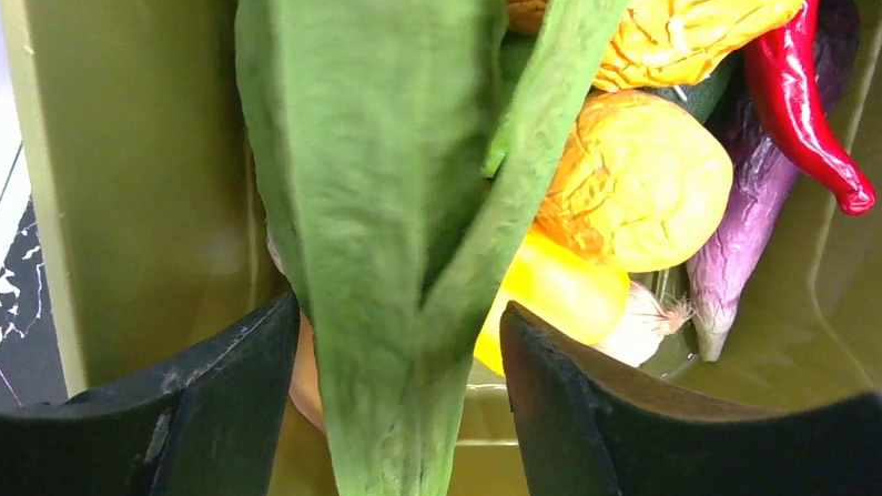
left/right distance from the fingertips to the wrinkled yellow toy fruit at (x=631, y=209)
Right by 7 centimeters.
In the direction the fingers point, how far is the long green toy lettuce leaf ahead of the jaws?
1 centimeter.
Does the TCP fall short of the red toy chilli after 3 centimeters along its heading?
Yes.
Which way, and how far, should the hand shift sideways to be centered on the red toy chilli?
Right by 12 centimeters.
